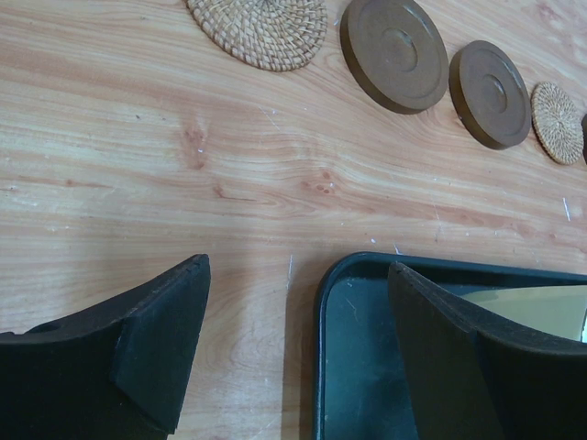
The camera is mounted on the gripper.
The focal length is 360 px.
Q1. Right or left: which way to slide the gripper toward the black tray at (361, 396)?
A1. right

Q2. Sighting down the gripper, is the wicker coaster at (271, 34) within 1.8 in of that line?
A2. yes

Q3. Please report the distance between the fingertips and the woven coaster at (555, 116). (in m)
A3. 0.409 m

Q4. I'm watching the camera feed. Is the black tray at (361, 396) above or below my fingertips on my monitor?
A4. below

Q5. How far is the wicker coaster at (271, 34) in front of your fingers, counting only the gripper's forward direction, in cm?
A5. 17.4 cm

